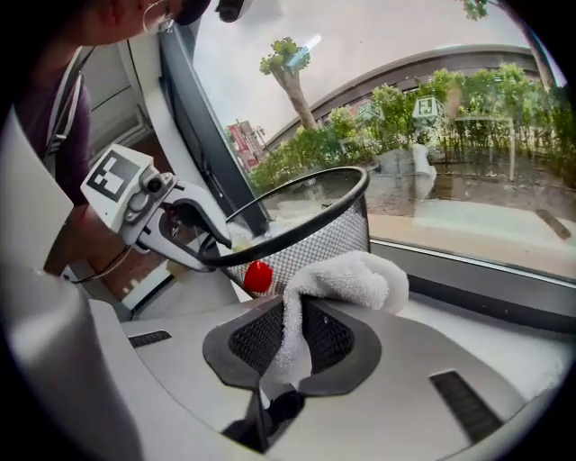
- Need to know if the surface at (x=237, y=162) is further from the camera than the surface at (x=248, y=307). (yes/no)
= Yes
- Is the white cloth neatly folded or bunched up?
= Bunched up
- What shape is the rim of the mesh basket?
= Round
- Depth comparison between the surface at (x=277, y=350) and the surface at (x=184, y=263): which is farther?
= surface at (x=184, y=263)
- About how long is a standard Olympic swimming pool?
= 50 metres
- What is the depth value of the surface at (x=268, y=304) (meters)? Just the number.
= 0.085
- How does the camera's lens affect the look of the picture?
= The wide-angle lens bends straight lines and leaves the corners dark.
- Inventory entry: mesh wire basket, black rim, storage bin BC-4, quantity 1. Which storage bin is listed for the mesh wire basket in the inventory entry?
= The mesh wire basket is listed in storage bin BC-4.
